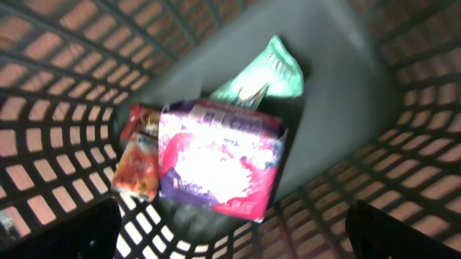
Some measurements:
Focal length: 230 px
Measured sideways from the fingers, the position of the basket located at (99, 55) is 12.0 centimetres left.
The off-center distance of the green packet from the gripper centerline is 4.3 centimetres right.
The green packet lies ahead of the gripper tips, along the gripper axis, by 19.5 centimetres.
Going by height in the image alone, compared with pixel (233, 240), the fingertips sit higher.
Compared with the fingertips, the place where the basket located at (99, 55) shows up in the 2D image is higher.
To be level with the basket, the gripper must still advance 14.8 centimetres.
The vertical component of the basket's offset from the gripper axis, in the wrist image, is 4.1 centimetres up.
